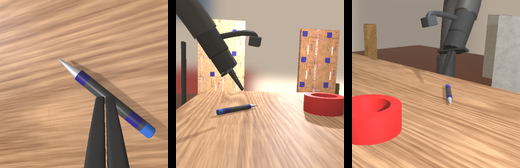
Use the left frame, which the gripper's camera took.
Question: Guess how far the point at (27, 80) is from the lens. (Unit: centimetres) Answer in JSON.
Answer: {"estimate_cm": 21.5}

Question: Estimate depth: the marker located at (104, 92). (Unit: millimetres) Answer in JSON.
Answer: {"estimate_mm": 167}

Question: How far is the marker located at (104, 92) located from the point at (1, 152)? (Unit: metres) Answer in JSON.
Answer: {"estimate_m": 0.196}

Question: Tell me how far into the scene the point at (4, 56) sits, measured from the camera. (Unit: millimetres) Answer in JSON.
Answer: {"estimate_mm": 220}

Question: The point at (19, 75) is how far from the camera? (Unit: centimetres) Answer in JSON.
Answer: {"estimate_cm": 21.8}

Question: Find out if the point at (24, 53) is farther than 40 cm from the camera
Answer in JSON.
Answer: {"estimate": false}

